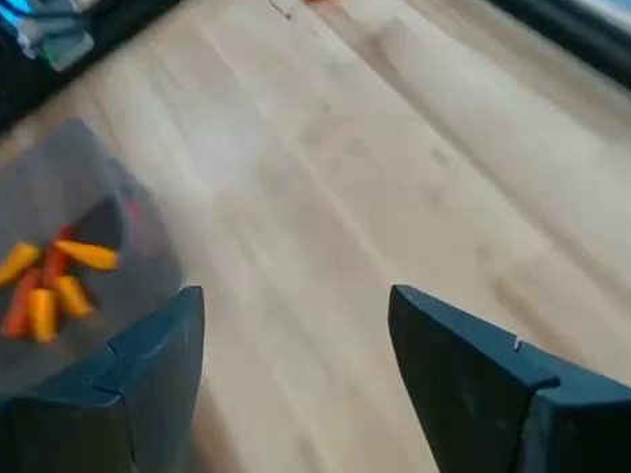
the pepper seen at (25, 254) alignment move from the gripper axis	left by 21.0cm, down by 9.3cm
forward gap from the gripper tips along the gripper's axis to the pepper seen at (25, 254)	23.9cm
